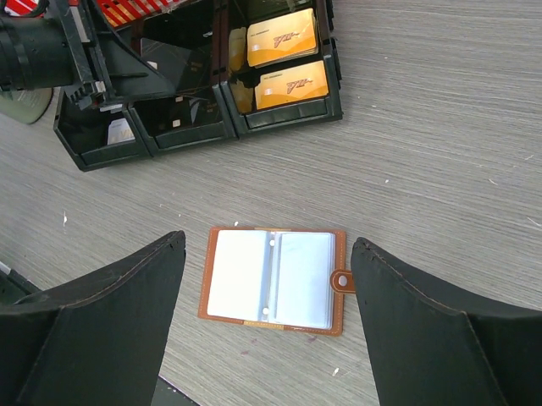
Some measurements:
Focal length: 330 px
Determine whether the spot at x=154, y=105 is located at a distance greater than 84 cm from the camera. No
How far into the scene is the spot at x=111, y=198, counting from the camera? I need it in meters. About 0.461 m
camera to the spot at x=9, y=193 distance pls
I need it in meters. About 0.539 m
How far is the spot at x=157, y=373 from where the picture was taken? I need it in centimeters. About 11.7 cm
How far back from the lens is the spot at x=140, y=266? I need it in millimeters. About 102 mm
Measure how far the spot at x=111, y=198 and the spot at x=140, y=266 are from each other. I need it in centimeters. About 40.4 cm
